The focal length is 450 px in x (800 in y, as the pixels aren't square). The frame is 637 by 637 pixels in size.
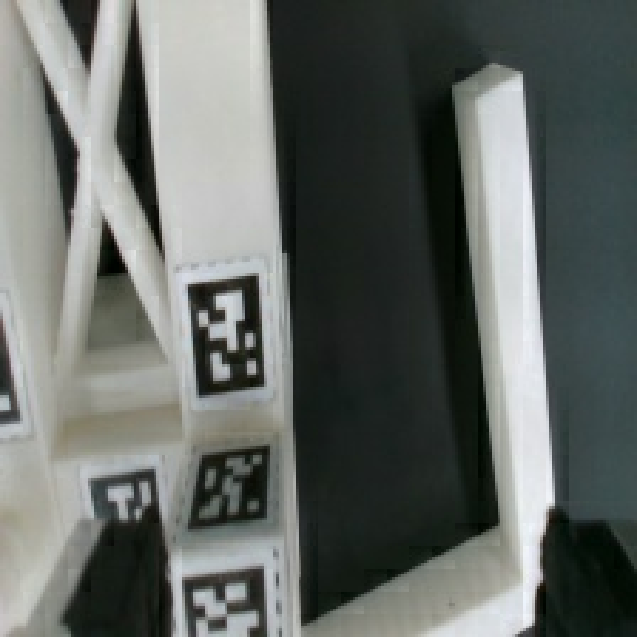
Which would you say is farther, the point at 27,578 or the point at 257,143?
the point at 27,578

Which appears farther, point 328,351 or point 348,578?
point 348,578

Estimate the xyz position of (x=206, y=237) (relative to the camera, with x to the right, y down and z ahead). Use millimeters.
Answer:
(-34, -12, 130)

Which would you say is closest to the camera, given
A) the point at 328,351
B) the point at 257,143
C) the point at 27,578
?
the point at 257,143

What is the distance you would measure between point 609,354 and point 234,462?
8.88 inches

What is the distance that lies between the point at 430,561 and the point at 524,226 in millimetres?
129

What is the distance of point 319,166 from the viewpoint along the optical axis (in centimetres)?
22.1

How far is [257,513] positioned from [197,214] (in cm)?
5.0

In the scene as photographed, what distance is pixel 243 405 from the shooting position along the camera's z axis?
0.453 ft

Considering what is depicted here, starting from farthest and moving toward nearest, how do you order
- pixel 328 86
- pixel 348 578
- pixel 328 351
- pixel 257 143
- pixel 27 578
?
pixel 348 578, pixel 328 351, pixel 328 86, pixel 27 578, pixel 257 143

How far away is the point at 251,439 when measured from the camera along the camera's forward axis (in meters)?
0.14

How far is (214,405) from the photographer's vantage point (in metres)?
0.14

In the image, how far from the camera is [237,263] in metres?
0.13

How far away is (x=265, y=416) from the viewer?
139mm

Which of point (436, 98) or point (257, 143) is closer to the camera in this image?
point (257, 143)

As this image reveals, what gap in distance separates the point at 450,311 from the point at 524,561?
86 millimetres

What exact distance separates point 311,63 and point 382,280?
71 mm

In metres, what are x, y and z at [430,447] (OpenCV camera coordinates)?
(0.062, 0.044, 0.258)

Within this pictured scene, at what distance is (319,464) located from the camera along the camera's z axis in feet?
0.84

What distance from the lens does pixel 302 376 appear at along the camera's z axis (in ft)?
0.80

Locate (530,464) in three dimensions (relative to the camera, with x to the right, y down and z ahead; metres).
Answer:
(0.106, 0.044, 0.231)

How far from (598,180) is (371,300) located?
12.3 cm

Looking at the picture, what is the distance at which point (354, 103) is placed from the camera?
0.710 feet
